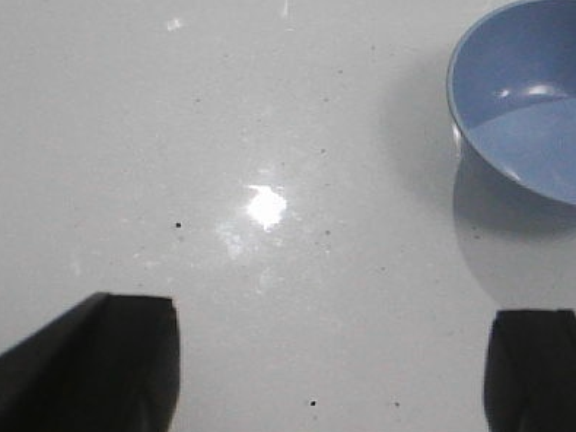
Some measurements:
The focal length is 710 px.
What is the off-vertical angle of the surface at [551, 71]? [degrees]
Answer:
33°
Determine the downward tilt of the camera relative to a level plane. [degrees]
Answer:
60°
